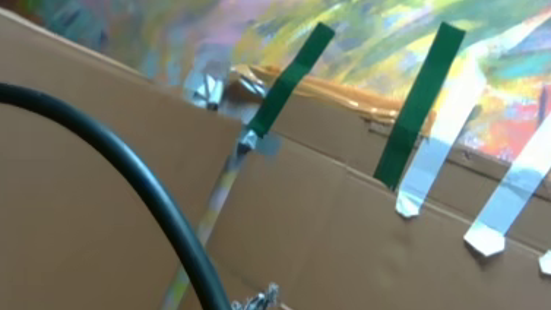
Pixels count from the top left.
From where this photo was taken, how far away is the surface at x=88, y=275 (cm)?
It's roughly 78.6 centimetres from the lens.
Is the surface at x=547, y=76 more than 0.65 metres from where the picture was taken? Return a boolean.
True
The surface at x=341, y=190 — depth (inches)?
Around 37.9 inches.
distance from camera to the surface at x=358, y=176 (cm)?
Around 95.3 centimetres.
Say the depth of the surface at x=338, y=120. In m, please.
Around 0.987 metres.
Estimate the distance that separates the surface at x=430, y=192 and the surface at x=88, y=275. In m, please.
roughly 0.630 metres
